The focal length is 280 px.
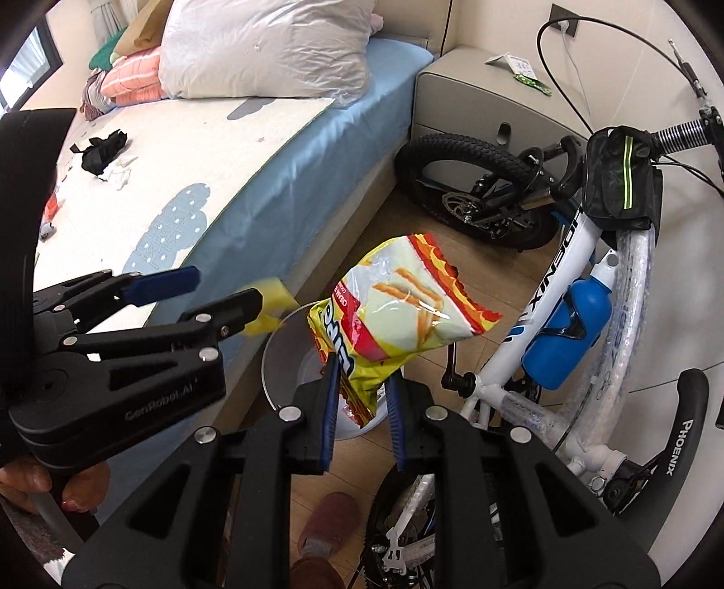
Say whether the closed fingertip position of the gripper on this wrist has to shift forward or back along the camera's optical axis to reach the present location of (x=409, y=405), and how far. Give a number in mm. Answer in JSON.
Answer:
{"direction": "back", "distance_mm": 47}

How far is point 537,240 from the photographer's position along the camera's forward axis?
0.583m

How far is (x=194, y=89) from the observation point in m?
0.380

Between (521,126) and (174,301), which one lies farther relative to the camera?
(521,126)

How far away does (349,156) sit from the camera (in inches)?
16.88

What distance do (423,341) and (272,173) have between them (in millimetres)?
303

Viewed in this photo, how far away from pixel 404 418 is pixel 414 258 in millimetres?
54

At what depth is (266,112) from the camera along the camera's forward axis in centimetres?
35.6

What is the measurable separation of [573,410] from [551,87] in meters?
0.767

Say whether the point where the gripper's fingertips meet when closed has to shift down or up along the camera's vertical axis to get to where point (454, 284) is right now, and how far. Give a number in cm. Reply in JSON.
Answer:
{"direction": "up", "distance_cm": 3.9}

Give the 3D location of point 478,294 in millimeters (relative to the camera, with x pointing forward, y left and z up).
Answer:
(745, -333, -9)

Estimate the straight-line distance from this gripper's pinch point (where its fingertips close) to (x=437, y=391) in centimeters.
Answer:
58.4

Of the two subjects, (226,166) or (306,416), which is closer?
(306,416)

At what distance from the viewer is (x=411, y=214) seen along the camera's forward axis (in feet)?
2.818

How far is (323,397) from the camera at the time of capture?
3.35 inches

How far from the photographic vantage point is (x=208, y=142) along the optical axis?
337 mm

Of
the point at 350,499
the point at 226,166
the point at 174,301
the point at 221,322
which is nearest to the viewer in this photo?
the point at 221,322

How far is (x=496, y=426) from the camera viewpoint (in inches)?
15.57

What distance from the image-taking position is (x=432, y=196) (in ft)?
2.293

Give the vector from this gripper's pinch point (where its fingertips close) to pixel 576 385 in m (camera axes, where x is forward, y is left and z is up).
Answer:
(0.107, -0.247, -0.073)

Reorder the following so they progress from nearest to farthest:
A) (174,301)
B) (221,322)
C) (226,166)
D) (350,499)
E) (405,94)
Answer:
(221,322)
(174,301)
(226,166)
(405,94)
(350,499)

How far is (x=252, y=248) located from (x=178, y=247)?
97 millimetres

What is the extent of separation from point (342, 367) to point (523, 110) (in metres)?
0.605

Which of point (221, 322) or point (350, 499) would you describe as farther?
point (350, 499)

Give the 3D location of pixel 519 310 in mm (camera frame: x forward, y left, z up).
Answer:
(713, -457, -55)

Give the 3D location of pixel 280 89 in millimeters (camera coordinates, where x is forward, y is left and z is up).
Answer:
(350, 132, 327)

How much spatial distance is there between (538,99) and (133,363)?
744 millimetres
